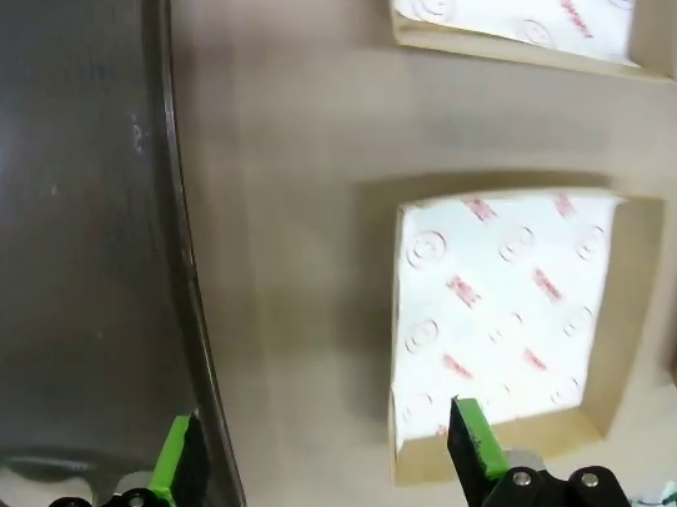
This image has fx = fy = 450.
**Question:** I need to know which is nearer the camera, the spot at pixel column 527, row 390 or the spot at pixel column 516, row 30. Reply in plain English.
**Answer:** In the depth comparison of the spot at pixel column 527, row 390 and the spot at pixel column 516, row 30, the closer one is the spot at pixel column 516, row 30.

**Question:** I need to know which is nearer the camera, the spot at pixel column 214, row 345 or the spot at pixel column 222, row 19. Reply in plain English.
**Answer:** In the depth comparison of the spot at pixel column 214, row 345 and the spot at pixel column 222, row 19, the closer one is the spot at pixel column 222, row 19.

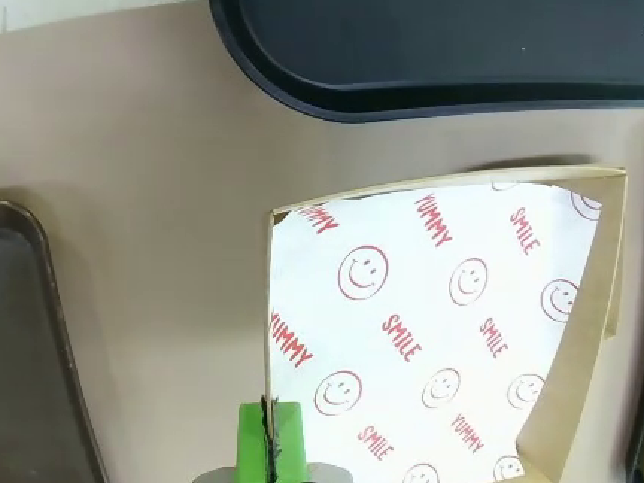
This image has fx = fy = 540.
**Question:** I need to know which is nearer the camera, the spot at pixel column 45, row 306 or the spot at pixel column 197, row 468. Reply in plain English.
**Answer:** In the depth comparison of the spot at pixel column 45, row 306 and the spot at pixel column 197, row 468, the closer one is the spot at pixel column 45, row 306.

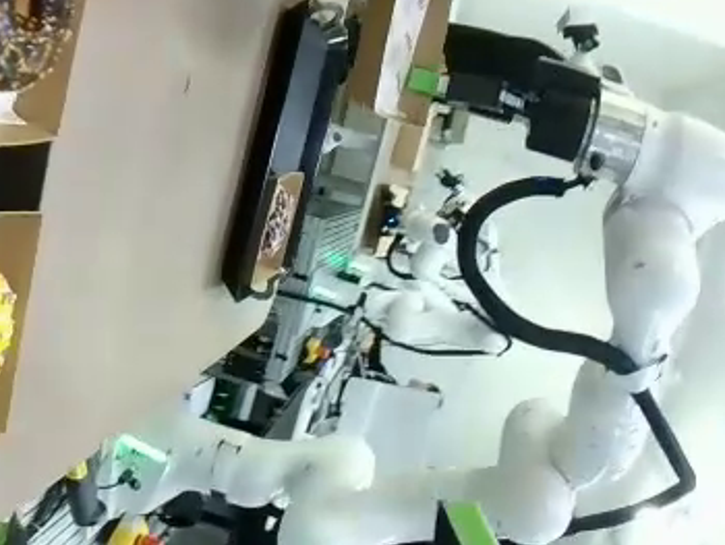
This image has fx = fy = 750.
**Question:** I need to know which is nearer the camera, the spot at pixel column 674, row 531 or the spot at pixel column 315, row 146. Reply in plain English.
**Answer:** In the depth comparison of the spot at pixel column 674, row 531 and the spot at pixel column 315, row 146, the closer one is the spot at pixel column 315, row 146.

